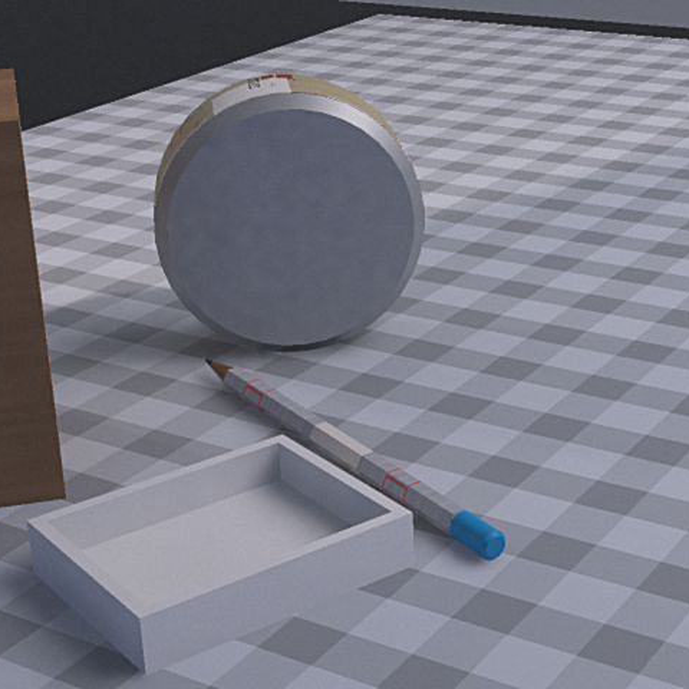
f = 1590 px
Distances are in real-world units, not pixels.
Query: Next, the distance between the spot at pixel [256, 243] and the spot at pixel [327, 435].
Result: 83 millimetres.
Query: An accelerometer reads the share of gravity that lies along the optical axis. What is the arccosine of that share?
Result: 68 degrees.
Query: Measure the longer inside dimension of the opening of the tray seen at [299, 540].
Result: 67 millimetres.
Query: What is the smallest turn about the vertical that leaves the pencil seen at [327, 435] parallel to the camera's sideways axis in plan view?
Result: 57 degrees.
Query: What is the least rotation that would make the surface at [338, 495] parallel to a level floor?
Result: 90 degrees.
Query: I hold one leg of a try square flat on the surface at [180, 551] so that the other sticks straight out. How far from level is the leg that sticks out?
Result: 90 degrees.
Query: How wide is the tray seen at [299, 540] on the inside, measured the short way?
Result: 50 millimetres.
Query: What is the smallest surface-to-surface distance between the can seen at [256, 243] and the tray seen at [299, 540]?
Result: 88 millimetres.
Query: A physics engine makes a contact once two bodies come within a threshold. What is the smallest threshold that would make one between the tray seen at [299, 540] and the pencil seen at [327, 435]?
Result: 13 millimetres.
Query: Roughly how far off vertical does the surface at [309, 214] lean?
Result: 0 degrees.
